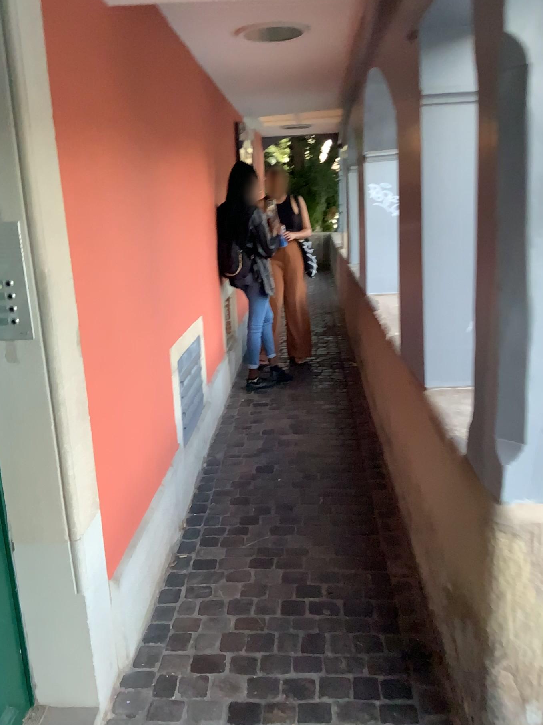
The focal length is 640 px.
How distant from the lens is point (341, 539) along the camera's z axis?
266 centimetres

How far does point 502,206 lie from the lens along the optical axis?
125 centimetres

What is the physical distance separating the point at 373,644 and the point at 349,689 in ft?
0.70

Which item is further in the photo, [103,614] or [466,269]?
[466,269]

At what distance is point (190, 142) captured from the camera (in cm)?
327

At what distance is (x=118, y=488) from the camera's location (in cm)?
200

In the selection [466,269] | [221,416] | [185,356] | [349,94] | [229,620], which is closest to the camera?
[466,269]

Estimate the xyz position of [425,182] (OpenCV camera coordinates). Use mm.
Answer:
(506, -595, 2103)

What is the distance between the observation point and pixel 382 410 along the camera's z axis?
3.75 m

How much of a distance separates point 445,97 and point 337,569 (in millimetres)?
1702

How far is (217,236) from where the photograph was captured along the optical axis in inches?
167

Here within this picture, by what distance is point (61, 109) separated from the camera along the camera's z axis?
61.9 inches

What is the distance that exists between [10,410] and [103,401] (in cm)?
32

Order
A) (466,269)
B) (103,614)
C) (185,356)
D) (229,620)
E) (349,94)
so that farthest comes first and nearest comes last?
(349,94) → (185,356) → (229,620) → (466,269) → (103,614)

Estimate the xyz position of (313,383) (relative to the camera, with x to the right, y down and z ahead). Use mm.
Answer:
(314, 154, 4740)

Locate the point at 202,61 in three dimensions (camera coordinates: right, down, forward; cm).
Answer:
(-39, -171, 361)

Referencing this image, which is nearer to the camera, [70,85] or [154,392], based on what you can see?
[70,85]

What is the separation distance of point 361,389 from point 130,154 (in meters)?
2.70

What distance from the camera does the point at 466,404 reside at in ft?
6.20

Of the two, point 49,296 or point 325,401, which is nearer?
point 49,296

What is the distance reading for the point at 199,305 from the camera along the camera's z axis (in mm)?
3513

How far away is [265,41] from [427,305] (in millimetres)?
1965

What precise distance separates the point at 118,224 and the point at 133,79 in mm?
577
